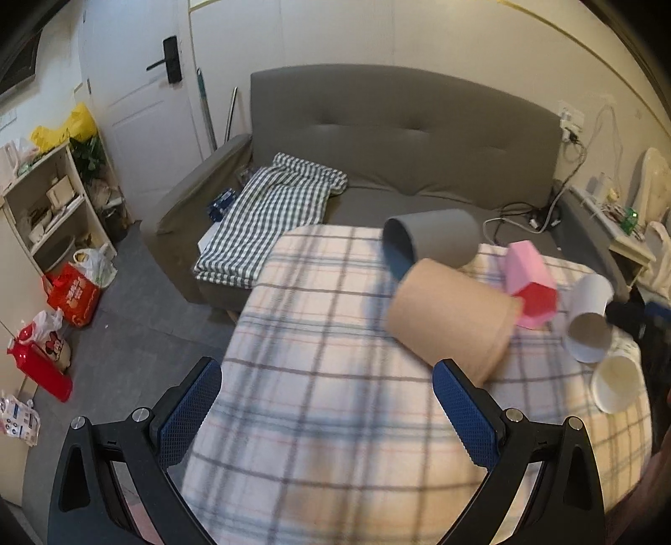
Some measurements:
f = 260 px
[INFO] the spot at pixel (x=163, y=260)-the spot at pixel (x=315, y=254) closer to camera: The spot at pixel (x=315, y=254)
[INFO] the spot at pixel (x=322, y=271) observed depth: 288 mm
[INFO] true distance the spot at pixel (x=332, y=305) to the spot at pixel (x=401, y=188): 718 mm
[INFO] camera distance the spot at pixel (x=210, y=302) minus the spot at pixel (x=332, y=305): 441 mm
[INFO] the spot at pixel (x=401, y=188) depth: 822 mm
